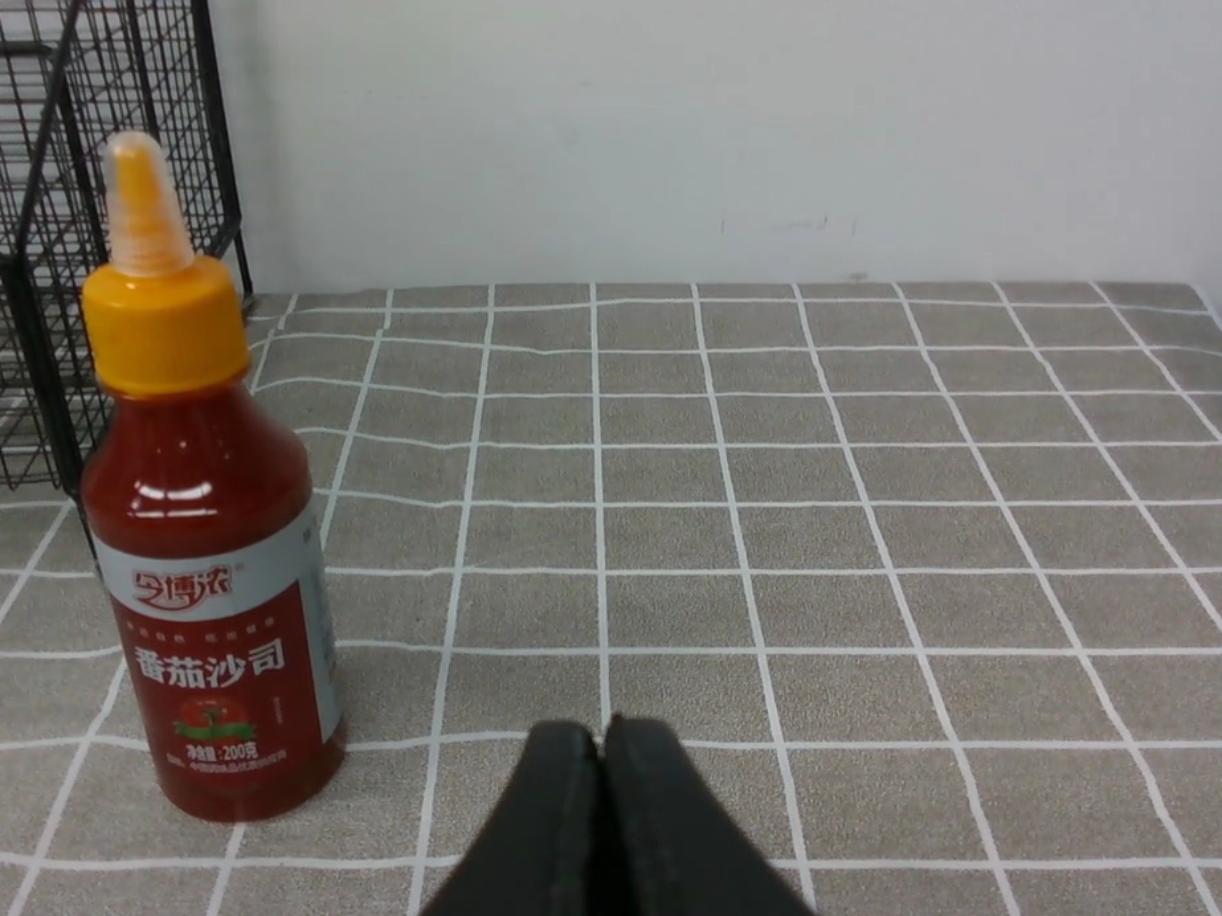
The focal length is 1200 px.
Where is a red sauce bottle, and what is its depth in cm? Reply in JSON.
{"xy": [197, 481], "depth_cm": 27.2}
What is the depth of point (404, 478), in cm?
45.9
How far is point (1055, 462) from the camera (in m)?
0.468
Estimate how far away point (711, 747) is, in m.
0.346
